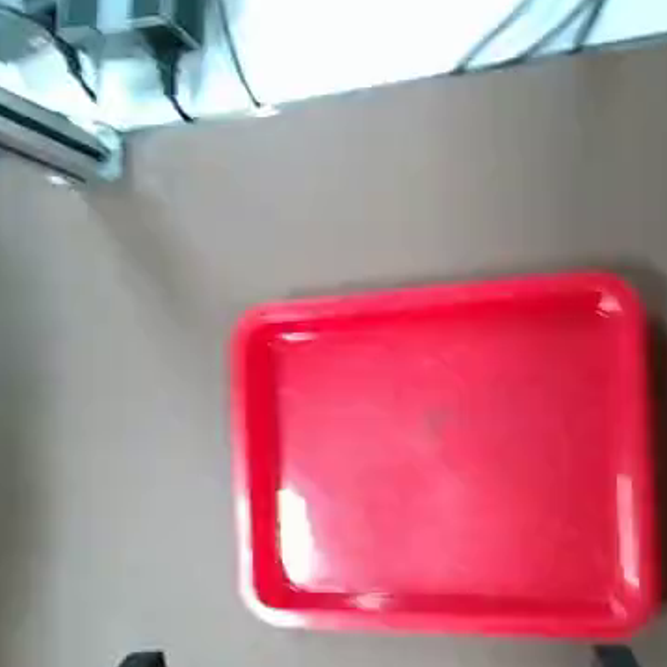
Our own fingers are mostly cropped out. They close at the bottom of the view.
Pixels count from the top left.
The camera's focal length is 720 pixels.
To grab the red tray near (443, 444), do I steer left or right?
From what I can see, right.
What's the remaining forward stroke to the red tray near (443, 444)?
About 16.7 in.
